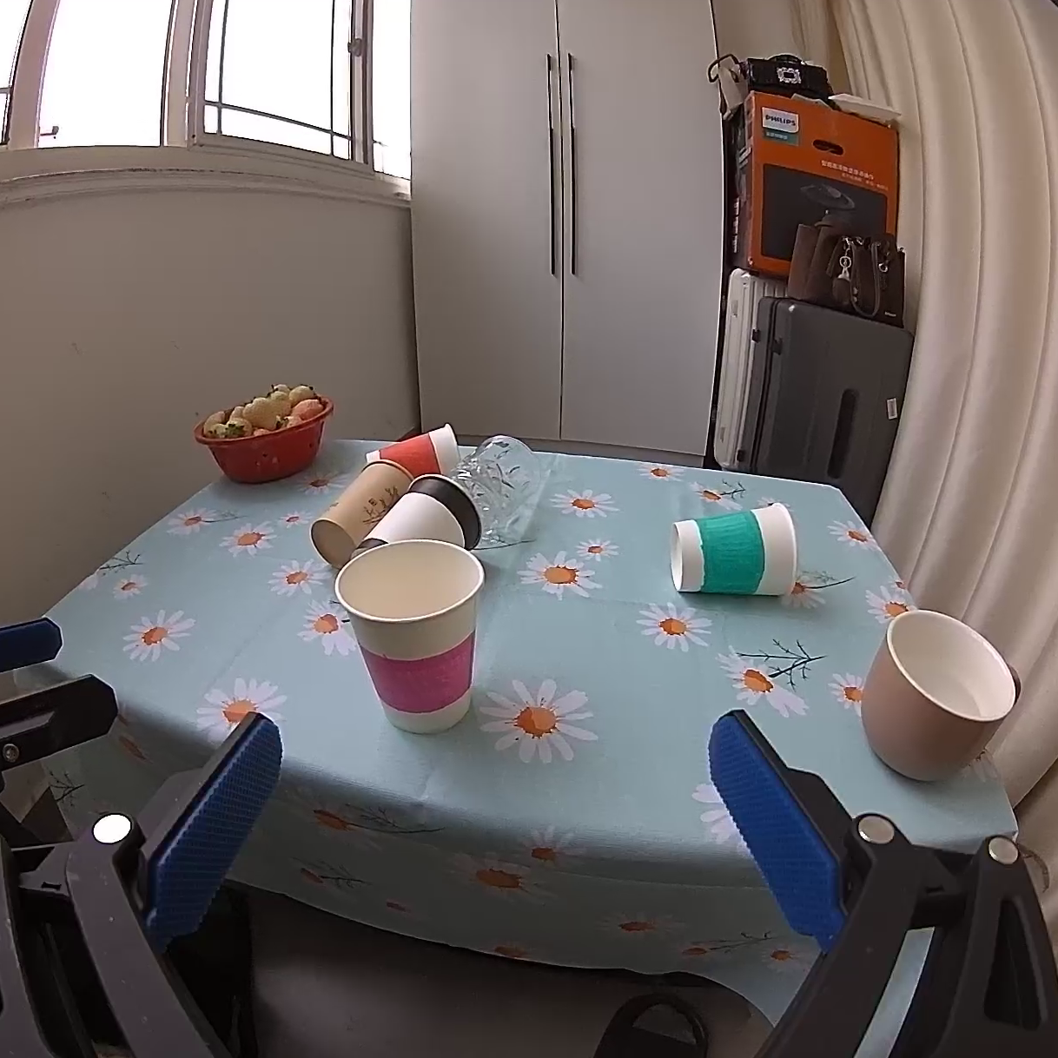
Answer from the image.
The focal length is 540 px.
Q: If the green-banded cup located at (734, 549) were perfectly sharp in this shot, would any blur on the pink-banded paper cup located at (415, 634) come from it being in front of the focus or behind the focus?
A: in front of the focus
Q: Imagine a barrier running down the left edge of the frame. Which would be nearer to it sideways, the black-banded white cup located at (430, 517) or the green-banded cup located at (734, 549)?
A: the black-banded white cup
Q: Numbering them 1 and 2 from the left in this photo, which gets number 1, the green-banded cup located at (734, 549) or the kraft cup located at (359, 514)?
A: the kraft cup
